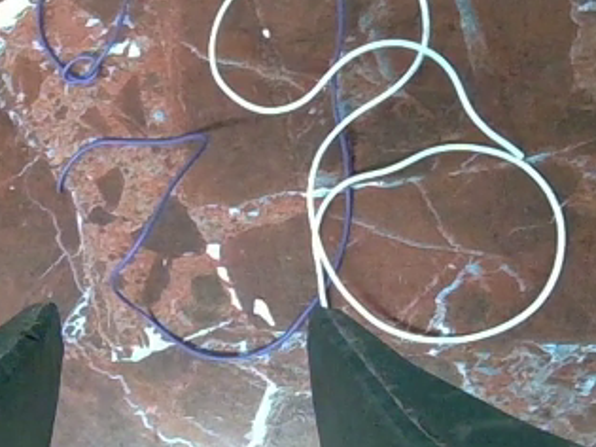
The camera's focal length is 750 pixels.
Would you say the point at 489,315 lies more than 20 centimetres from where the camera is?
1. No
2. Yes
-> 2. Yes
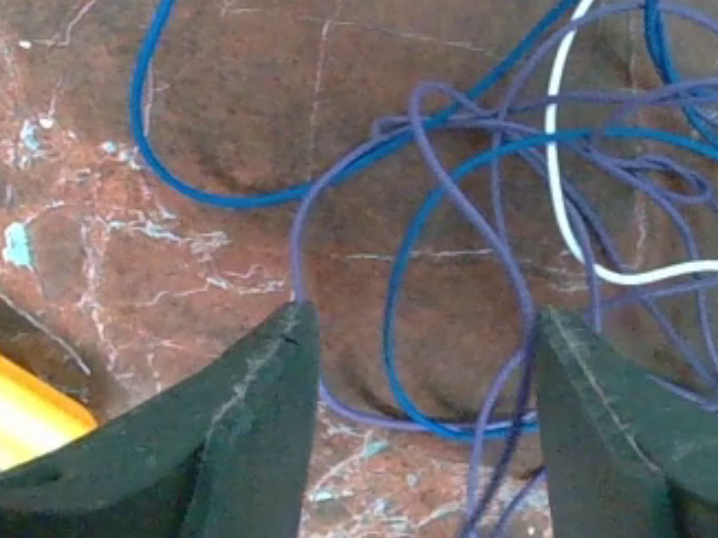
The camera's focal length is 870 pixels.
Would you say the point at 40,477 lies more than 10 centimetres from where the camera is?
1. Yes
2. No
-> 2. No
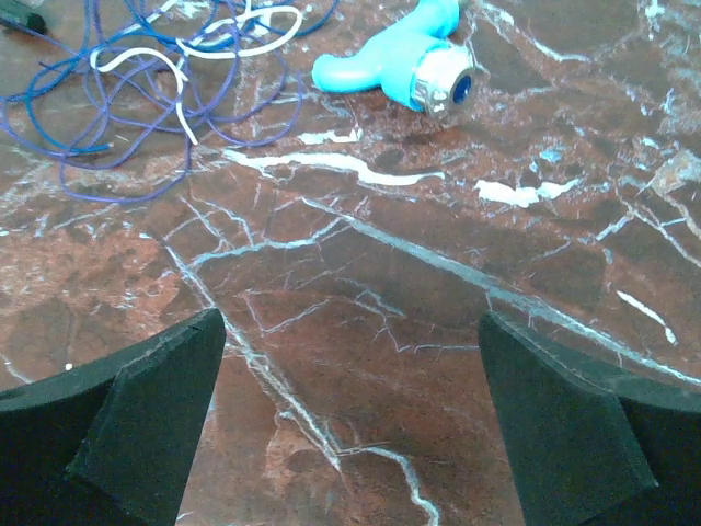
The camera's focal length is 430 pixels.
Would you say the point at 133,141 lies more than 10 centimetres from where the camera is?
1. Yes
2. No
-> 1. Yes
